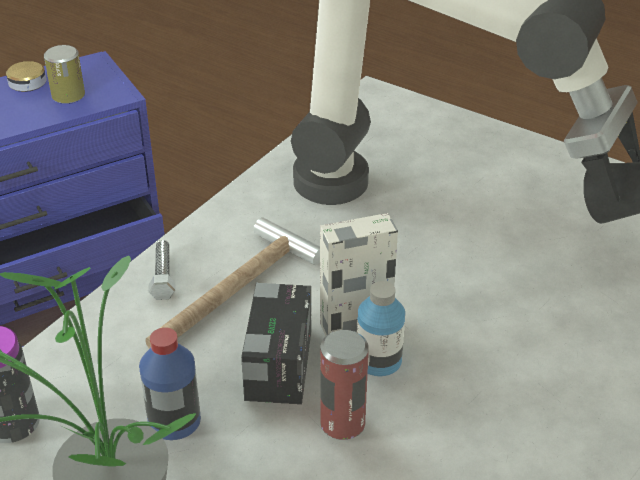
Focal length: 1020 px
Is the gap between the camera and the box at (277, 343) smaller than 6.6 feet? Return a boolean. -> True
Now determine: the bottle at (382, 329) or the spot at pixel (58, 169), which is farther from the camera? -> The spot at pixel (58, 169) is deeper.
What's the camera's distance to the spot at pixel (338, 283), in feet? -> The depth is 4.1 feet.
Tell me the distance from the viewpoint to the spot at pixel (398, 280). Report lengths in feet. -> Maybe 4.6 feet.
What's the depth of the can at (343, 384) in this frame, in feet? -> 3.7 feet, roughly.
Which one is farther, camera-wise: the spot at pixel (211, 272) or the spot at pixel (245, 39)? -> Looks like the spot at pixel (245, 39).
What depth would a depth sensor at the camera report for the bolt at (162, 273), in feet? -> I'd say 4.5 feet.
